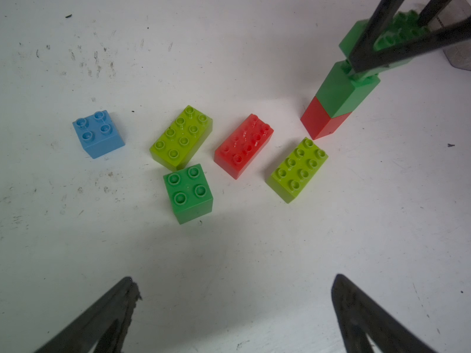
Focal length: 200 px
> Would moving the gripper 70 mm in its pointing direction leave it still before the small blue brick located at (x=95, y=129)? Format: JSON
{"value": true}
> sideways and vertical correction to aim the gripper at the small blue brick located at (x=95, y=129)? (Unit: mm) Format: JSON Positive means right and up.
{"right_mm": -131, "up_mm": 38}
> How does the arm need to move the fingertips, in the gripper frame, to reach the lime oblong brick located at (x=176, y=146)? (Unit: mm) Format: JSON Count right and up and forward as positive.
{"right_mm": -57, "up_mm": 23, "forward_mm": 121}
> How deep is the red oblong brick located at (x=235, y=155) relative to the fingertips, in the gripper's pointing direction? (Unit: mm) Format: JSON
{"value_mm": 122}
